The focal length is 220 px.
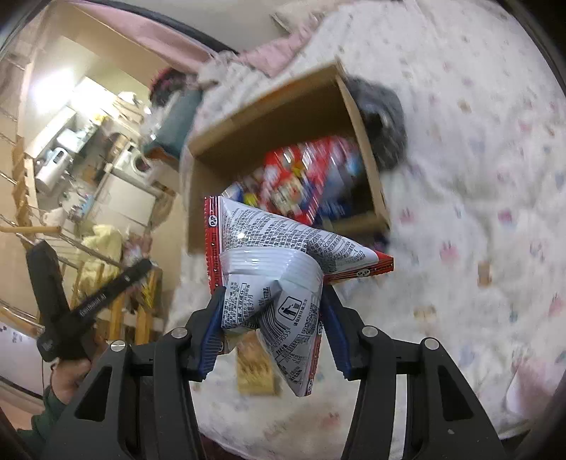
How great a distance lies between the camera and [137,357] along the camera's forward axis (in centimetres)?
6.2

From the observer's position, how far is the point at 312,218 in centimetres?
20.6

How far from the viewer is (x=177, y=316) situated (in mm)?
430

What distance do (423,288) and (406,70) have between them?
0.415 m

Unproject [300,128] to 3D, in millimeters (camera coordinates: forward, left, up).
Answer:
(307, -40, 165)

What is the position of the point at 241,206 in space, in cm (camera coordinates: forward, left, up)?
(12.7, 2.0, 1.7)

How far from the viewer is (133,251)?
200.4cm

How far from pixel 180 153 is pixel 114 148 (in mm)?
2618

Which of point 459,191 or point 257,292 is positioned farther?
point 459,191

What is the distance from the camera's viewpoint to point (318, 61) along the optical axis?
19.08 inches

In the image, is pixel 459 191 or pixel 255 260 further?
pixel 459 191

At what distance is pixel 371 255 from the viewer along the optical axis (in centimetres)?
10.1

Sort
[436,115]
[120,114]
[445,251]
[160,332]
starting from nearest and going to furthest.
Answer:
[445,251], [436,115], [160,332], [120,114]

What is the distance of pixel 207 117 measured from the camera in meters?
0.591

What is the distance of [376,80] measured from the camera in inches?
12.93

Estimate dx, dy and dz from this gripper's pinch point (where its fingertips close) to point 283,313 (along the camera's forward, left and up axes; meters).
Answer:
(-0.040, -0.003, 0.003)

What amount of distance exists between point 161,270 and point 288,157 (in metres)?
1.812

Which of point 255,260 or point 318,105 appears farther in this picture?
point 318,105

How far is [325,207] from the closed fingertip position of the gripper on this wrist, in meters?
0.144

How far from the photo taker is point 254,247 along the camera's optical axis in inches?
4.10

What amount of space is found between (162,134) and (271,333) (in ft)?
2.236

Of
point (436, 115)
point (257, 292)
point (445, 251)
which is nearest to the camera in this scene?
point (257, 292)

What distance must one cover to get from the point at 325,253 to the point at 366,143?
186 mm

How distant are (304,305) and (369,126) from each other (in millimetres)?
292

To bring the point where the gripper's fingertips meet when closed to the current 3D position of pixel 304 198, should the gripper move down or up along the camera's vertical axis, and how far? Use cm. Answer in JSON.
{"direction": "up", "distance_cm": 7.3}

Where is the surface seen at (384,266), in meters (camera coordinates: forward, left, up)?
(0.105, -0.059, -0.017)

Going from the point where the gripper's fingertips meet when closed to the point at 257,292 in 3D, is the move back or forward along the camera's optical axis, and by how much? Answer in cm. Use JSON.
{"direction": "back", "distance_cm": 4.0}
